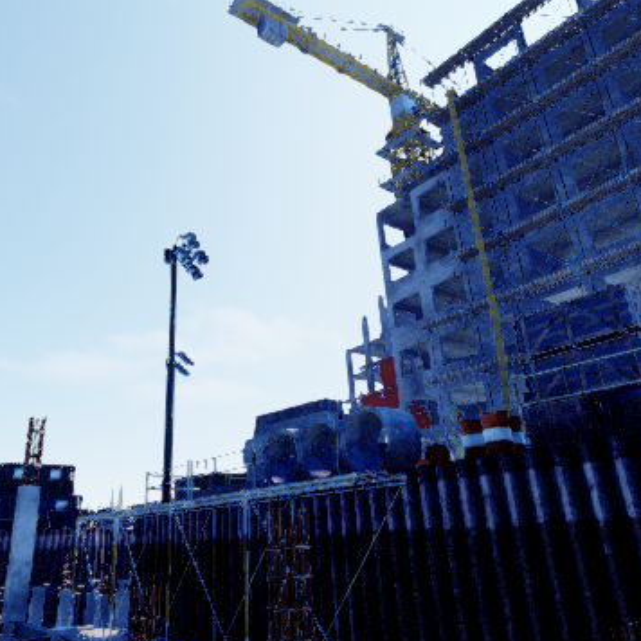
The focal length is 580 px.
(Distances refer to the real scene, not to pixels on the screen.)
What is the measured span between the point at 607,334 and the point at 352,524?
704cm

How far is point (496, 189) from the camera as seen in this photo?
134 feet

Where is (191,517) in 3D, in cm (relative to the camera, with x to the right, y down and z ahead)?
(-435, 650, 1934)

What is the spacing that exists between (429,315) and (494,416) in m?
32.4

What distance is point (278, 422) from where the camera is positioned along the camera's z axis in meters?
23.3

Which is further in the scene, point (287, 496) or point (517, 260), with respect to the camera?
point (517, 260)

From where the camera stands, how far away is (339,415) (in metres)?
22.1

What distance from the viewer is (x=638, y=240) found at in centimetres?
3183

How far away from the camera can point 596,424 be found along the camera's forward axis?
36.0 feet

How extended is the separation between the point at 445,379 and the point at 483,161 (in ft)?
53.0

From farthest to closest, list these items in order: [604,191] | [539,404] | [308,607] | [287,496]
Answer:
[604,191], [287,496], [539,404], [308,607]

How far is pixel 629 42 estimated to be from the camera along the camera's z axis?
3414 centimetres

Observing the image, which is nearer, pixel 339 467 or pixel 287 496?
pixel 339 467

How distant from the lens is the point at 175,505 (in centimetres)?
1866

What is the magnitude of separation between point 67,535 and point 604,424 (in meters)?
42.4

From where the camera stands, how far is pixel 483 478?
11352 millimetres

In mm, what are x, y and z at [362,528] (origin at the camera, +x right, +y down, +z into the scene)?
(901, 4679, 13517)

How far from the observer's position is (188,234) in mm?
25035

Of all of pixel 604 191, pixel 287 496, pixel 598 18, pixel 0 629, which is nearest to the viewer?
pixel 287 496

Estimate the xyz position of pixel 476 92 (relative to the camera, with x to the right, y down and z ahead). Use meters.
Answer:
(11.44, -17.03, 42.77)

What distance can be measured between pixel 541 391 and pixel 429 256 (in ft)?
129

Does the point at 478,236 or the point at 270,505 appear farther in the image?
the point at 478,236

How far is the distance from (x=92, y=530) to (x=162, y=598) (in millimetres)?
28071
